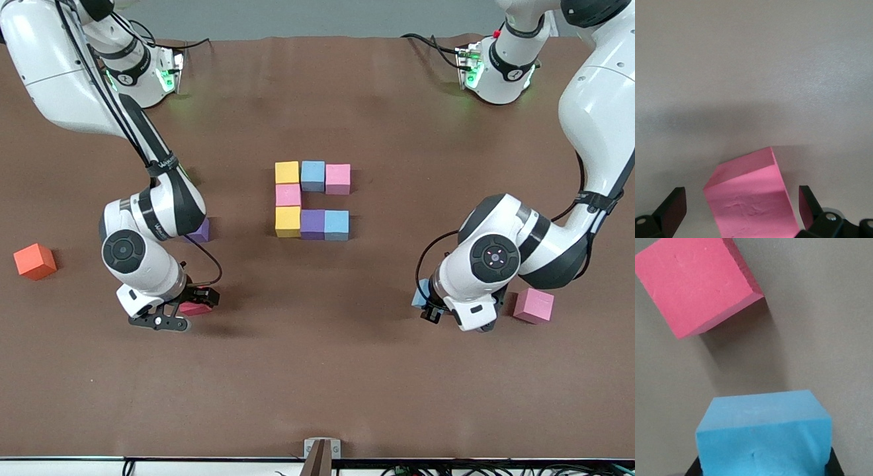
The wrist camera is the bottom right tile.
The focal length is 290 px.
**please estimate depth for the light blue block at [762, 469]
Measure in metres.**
0.126 m

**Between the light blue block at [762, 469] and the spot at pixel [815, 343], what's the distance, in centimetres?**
14.2 cm

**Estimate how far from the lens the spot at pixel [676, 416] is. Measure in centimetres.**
27.8 cm

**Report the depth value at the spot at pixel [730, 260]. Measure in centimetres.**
18.6 cm

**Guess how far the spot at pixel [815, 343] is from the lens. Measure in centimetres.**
24.4 cm

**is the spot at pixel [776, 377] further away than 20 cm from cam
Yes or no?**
yes

